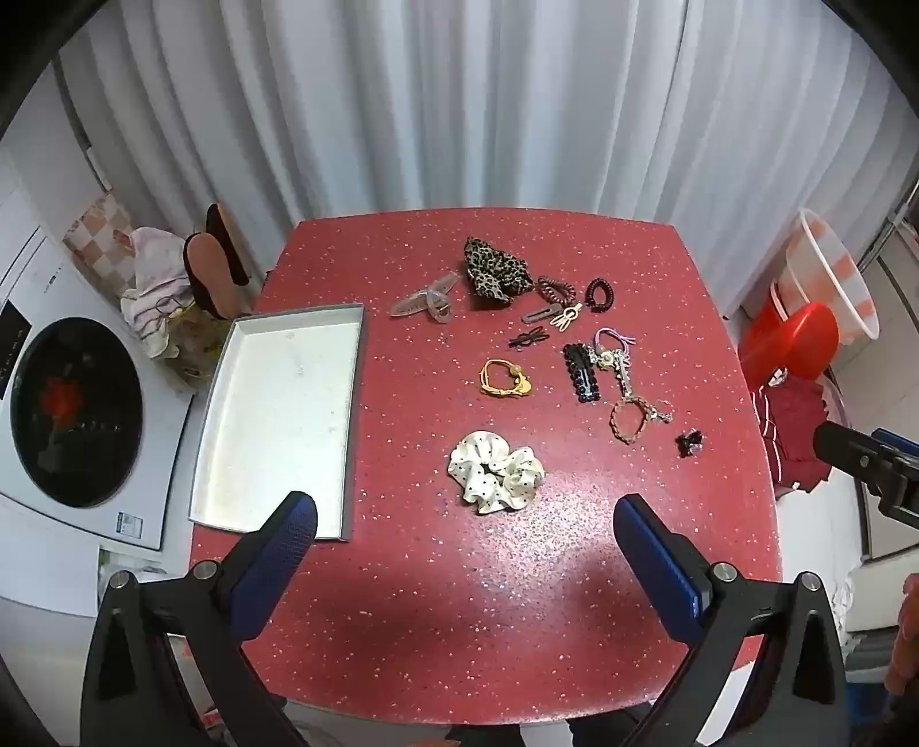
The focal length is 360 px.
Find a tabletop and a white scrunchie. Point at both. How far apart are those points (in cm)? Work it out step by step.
Tabletop: pixel (437, 575), depth ≈ 31.7 cm
White scrunchie: pixel (495, 470), depth ≈ 34.8 cm
Gap across the image ≈ 11.7 cm
Depth gap = 34.8 - 31.7 = 3.1 cm
Total distance = √(gap across the image² + depth gap²) = √(11.7² + 3.1²) = 12.1 cm
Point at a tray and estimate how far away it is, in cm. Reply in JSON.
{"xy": [282, 414], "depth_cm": 39.6}
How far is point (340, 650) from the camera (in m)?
0.276
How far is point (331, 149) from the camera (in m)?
0.621
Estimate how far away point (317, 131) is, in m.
0.561
